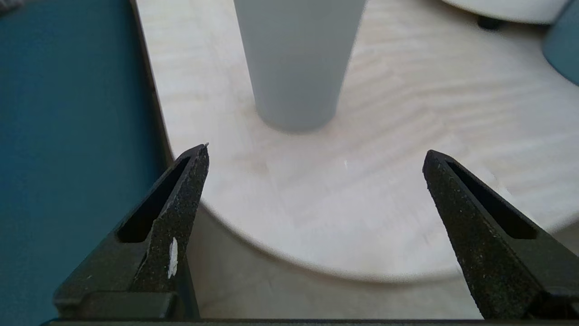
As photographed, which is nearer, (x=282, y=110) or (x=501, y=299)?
(x=501, y=299)

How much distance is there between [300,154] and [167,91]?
127mm

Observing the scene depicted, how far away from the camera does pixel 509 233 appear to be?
8.7 centimetres

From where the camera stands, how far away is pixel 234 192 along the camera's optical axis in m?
0.19

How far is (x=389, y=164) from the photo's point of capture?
0.20 m

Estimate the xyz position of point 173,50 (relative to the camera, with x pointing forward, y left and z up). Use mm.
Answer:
(281, 110, 111)

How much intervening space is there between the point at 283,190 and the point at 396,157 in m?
0.08

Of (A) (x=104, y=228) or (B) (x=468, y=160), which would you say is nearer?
(B) (x=468, y=160)

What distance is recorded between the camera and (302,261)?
16.4cm

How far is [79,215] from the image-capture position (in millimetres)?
501

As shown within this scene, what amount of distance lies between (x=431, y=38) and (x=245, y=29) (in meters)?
0.22

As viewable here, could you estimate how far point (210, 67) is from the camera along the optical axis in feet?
0.87

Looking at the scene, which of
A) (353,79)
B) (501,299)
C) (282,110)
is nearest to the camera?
(501,299)

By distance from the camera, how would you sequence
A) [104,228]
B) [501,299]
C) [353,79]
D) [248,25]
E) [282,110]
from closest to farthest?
[501,299] < [248,25] < [282,110] < [353,79] < [104,228]

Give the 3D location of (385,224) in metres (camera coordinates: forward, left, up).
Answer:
(0.177, -0.058, -0.035)

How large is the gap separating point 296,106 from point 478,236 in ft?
0.45

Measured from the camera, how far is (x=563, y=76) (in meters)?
0.26

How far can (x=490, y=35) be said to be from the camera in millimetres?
299

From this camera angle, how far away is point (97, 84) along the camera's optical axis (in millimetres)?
693

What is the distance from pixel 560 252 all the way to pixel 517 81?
9.76 inches

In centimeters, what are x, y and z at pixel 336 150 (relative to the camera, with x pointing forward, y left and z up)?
(21.1, -3.4, 1.2)

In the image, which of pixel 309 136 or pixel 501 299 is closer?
pixel 501 299

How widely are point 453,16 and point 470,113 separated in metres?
0.15
